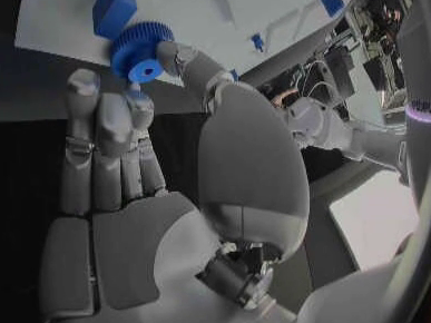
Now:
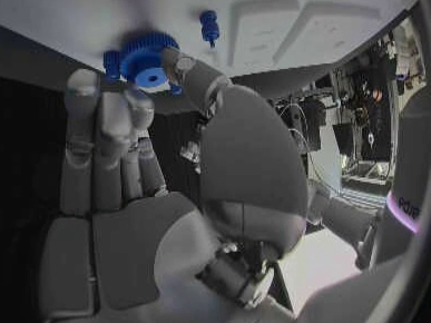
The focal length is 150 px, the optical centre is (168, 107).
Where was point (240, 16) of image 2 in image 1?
[271, 31]
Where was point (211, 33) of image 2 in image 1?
[260, 46]
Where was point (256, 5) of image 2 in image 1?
[278, 22]
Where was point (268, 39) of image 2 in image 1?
[287, 32]
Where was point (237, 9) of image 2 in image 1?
[270, 28]
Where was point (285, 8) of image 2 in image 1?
[293, 17]
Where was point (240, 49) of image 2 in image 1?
[271, 44]
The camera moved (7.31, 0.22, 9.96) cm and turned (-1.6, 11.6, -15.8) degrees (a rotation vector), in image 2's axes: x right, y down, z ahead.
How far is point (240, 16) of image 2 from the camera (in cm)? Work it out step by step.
Match in image 1: (271, 31)
Lens distortion: too large to triangulate
Estimated depth ≈ 9.7 cm
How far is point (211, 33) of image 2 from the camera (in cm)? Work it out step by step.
Match in image 1: (260, 46)
Lens distortion: too large to triangulate
Estimated depth ≈ 10.4 cm
